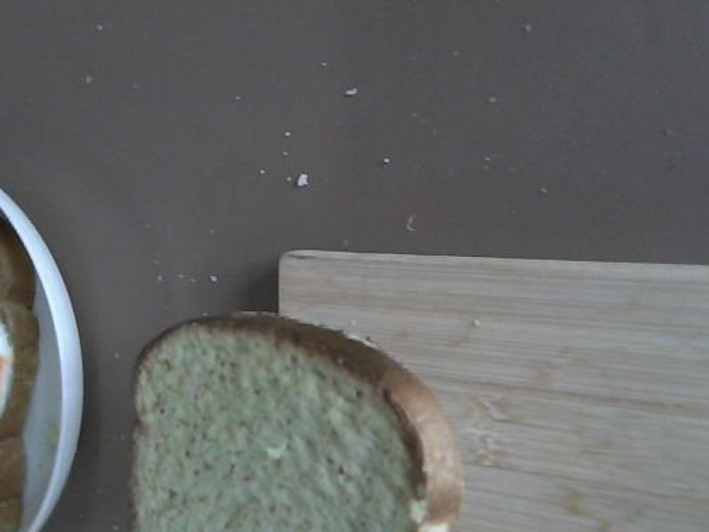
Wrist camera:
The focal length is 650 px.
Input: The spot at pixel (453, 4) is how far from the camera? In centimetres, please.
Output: About 23.9 centimetres.
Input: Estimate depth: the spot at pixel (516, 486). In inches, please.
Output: About 8.1 inches.
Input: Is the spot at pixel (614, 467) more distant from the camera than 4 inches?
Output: Yes.
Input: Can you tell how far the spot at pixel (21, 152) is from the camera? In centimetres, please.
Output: About 33.1 centimetres.
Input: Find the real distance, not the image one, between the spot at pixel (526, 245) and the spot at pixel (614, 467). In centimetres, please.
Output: About 7.8 centimetres.
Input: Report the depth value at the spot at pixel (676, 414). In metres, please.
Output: About 0.190 metres.
